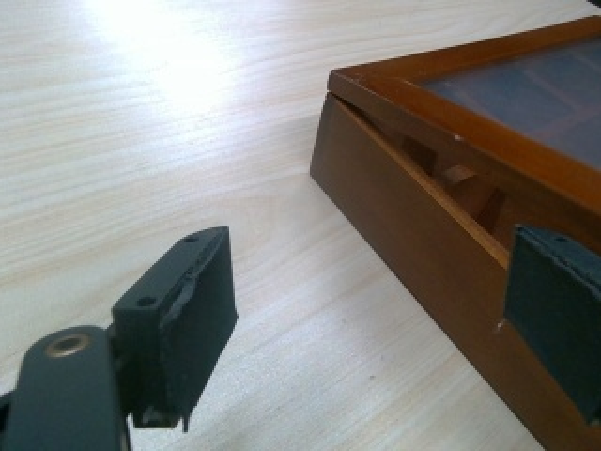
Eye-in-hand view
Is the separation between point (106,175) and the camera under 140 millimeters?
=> no
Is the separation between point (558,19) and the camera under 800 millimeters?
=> yes
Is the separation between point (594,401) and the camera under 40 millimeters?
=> no
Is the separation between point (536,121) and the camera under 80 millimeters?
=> no
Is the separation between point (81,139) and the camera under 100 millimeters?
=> no
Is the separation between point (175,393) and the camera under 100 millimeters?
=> yes
